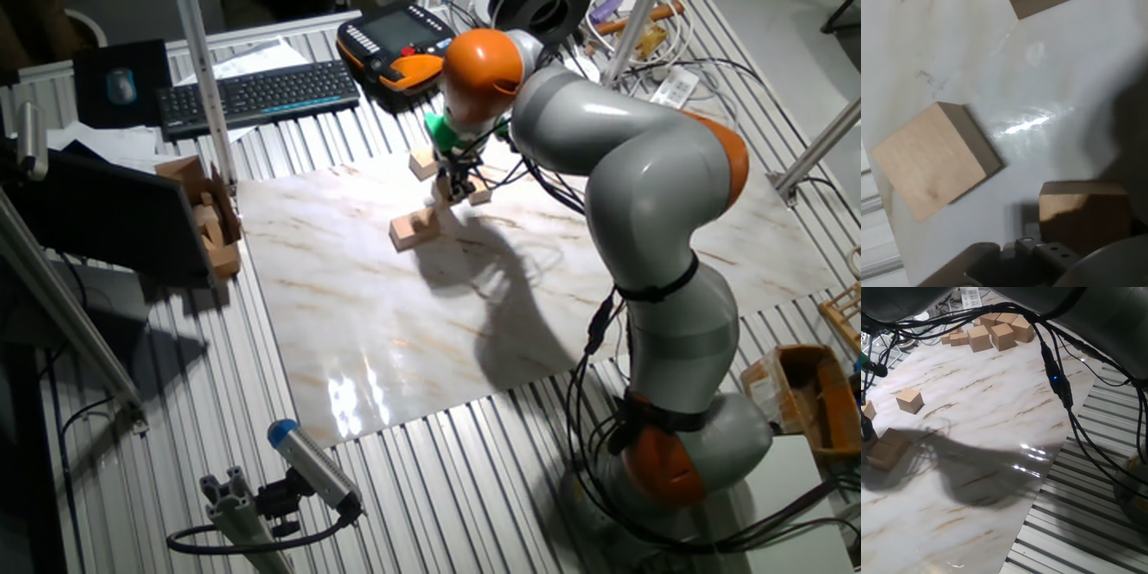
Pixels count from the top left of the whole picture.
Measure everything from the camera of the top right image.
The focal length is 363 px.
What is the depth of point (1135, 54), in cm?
23.3
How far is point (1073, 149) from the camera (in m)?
0.242
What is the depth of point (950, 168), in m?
0.201
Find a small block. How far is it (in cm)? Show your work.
Pixel: (1084, 214)
Edges: (1039, 218), (1132, 218)
Span in pixels = 1132 − 1039 = 93 px
Physical span ≈ 4.6 cm
Depth = focal length × physical span ÷ span in pixels = 363 × 4.6 ÷ 93 = 18.0 cm
